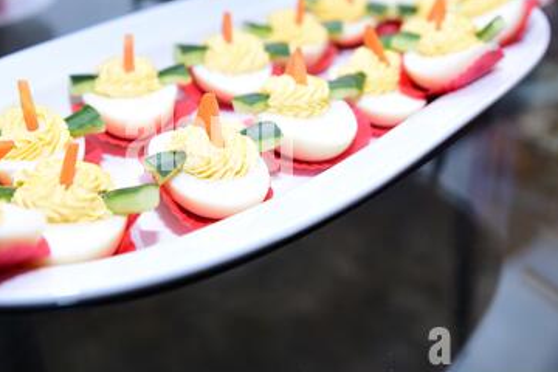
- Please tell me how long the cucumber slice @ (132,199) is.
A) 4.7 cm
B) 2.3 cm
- B
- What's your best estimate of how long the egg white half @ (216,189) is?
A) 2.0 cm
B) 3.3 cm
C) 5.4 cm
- C
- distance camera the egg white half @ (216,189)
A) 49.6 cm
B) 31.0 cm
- A
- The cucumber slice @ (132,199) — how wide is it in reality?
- 1.1 cm
